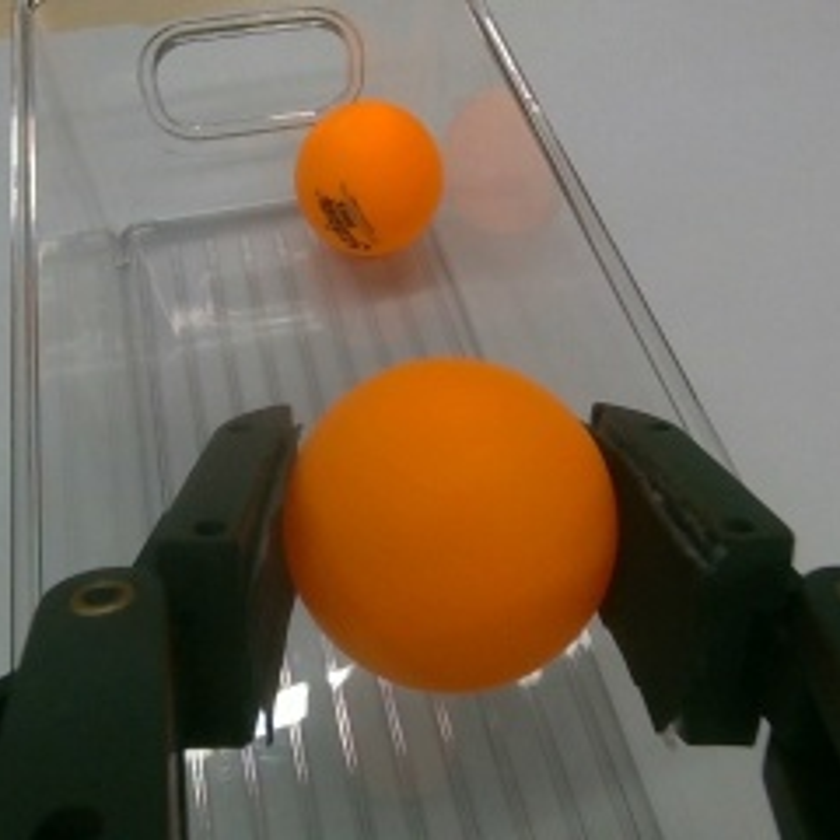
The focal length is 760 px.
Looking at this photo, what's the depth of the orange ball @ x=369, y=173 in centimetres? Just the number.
19.1

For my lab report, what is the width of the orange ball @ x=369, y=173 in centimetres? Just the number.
3.9

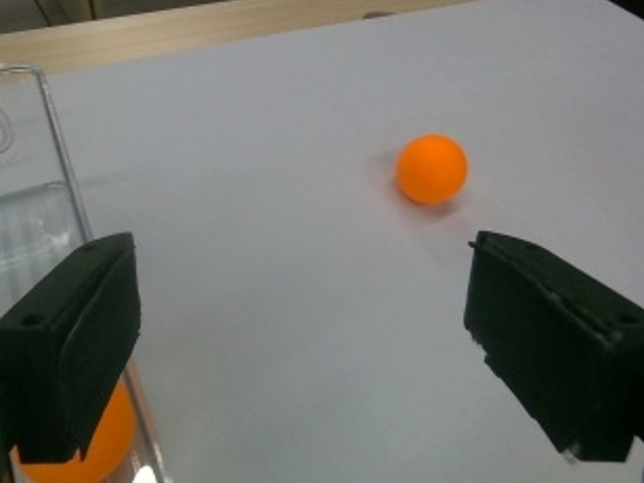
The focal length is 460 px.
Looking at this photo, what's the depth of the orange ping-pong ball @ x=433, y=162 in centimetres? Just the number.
25.2

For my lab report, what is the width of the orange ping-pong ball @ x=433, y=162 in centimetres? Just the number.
3.7

